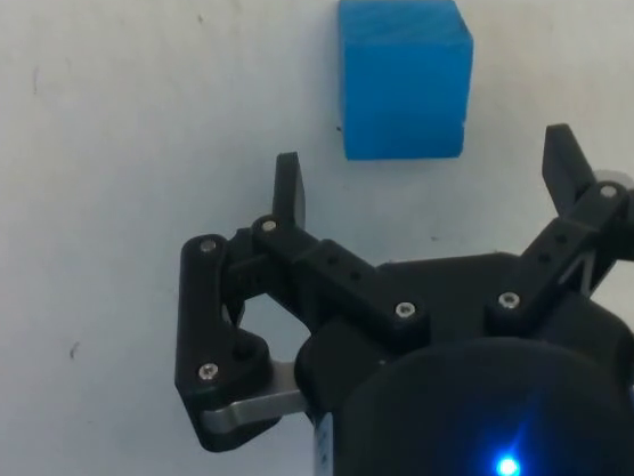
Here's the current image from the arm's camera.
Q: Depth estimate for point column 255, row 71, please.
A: Approximately 32 centimetres
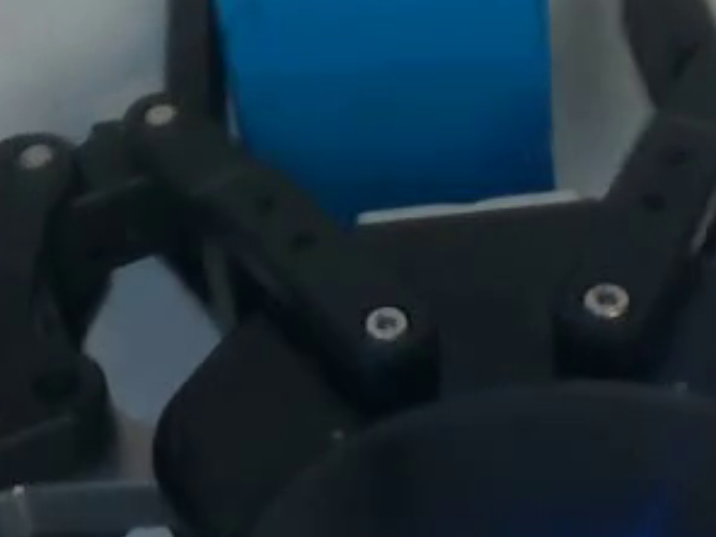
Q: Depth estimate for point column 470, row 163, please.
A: Approximately 23 centimetres
